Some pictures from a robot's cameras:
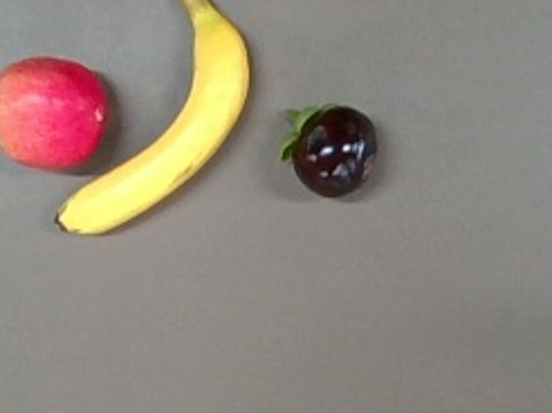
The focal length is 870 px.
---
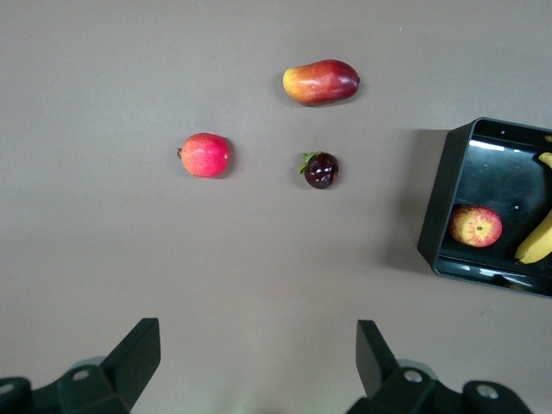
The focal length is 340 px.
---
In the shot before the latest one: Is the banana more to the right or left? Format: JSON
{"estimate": "left"}
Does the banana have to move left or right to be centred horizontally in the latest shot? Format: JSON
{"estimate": "left"}
